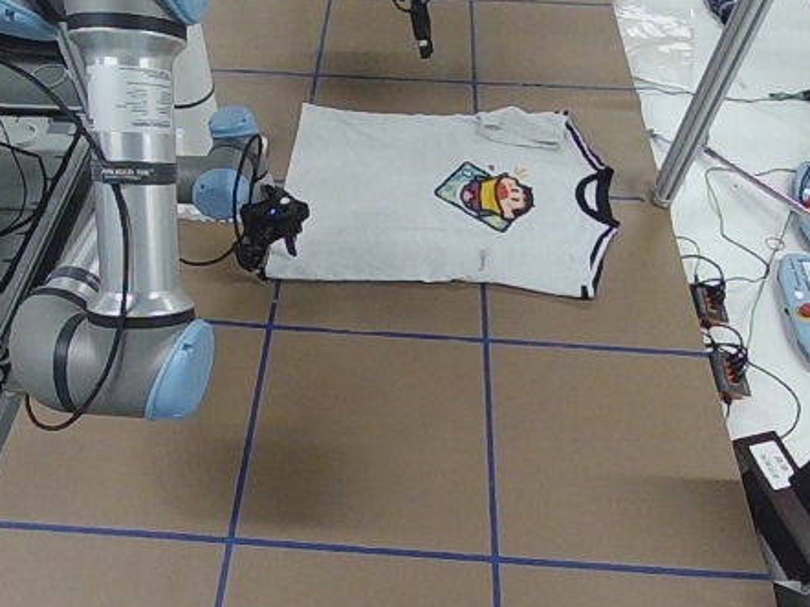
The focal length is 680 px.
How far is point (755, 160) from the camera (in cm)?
169.1
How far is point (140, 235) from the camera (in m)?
0.703
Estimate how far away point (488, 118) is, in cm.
158.9
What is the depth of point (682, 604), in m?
0.970
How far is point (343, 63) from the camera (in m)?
1.740
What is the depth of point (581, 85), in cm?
169.4
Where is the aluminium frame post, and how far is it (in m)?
(748, 32), 1.117 m
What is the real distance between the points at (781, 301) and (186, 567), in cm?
128.8
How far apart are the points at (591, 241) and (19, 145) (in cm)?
226.4
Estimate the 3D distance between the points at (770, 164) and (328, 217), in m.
1.130
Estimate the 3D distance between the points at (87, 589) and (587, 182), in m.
1.239
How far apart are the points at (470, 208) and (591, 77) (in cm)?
59.0
